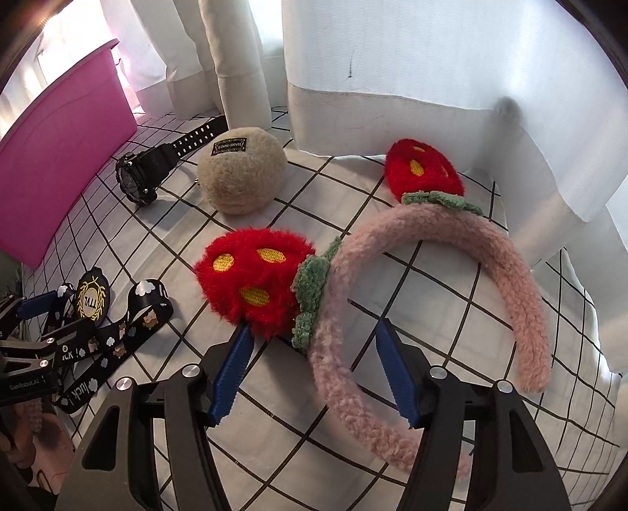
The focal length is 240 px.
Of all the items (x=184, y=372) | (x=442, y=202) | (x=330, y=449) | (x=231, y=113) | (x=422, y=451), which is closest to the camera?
(x=422, y=451)

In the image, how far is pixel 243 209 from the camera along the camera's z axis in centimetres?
15.8

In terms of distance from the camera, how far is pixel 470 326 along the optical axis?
0.123 metres

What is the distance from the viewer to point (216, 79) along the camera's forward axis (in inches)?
8.06

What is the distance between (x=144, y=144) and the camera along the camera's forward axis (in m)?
0.249

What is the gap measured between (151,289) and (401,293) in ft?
0.502

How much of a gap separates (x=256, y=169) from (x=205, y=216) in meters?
0.059

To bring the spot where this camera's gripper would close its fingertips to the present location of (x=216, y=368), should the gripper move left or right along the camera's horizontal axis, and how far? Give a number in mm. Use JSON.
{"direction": "left", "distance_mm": 37}

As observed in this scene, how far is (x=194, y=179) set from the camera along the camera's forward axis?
19.3cm

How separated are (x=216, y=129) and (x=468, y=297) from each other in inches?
11.11

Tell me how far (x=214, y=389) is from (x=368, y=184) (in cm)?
16.7

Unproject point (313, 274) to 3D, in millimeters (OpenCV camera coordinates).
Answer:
(-1, 3, 101)

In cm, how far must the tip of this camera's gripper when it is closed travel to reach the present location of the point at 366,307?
3.2

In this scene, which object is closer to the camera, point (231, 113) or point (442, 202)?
point (442, 202)

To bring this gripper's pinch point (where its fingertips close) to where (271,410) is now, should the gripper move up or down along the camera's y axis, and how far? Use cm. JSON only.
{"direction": "down", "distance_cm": 4.0}

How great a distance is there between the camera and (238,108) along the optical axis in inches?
7.17

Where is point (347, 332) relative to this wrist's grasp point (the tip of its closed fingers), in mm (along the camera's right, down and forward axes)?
(17, -1, 0)

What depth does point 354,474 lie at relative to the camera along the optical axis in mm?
93

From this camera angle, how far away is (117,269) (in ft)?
0.515

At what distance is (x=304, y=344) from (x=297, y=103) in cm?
15.9

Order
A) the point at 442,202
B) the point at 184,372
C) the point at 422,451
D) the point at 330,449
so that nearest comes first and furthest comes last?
the point at 422,451, the point at 184,372, the point at 330,449, the point at 442,202

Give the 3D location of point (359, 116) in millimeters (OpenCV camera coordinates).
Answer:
(31, -106, 144)

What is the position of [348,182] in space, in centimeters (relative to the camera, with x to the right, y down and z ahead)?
(2.5, -6.5, 17.7)

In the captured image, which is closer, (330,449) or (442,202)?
(330,449)

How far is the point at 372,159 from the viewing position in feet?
0.616

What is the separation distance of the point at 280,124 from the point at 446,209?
0.620 ft
